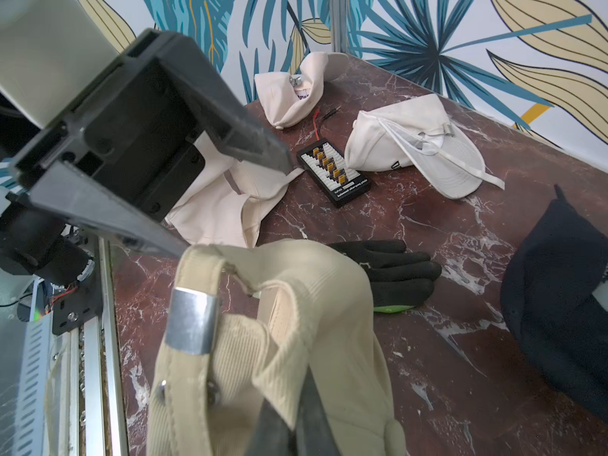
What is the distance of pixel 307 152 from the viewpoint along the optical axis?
48.8 centimetres

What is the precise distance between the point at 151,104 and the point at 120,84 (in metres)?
0.015

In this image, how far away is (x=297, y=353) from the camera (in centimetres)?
6.9

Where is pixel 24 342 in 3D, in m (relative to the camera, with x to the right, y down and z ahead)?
(-0.429, 0.164, 0.367)

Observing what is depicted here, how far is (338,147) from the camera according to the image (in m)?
0.508

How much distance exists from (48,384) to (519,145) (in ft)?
2.561

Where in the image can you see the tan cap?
[304, 285]

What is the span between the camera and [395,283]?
32.3 centimetres

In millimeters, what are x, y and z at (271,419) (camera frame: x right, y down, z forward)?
(-8, 45, 64)

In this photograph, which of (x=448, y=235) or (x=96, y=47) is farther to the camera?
(x=448, y=235)

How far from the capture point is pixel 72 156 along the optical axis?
115mm

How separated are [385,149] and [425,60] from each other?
0.329 meters

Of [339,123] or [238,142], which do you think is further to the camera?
[339,123]

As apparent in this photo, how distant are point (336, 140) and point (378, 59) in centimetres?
32.2

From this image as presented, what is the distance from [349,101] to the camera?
590 millimetres

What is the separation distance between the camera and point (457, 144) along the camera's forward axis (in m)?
0.435

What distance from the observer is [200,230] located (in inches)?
16.10

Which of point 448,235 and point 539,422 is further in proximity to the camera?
point 448,235

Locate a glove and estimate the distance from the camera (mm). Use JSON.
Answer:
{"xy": [385, 264], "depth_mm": 341}
